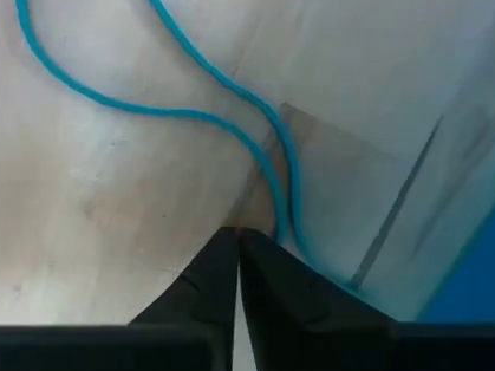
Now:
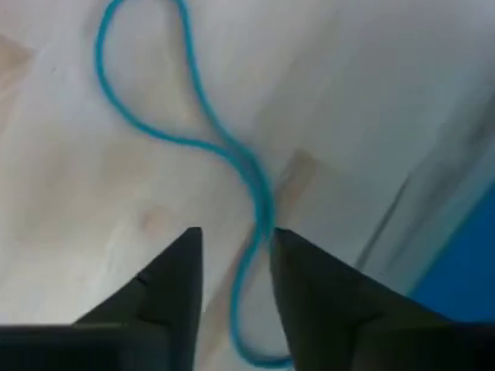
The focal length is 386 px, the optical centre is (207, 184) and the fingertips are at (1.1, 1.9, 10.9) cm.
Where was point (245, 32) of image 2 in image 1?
out of view
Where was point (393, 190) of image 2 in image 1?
[420, 144]
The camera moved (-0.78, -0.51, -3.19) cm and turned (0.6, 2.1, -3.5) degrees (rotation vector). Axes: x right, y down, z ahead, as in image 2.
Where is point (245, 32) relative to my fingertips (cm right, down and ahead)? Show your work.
In image 1: out of view, so can't triangulate
Depth by eye ~ 12.6 cm
Right of the camera = (x - centre x) * depth / focal length = (245 - 207) * 12.6 / 386 = 1.2 cm
Down from the camera = (y - centre y) * depth / focal length = (32 - 184) * 12.6 / 386 = -5.0 cm
Offset = (right, down, depth) - fingertips = (1.2, -5.0, 12.6) - (1.1, 1.9, 10.9) = (0.1, -6.9, 1.7) cm
Is that point where the fingertips would close? no
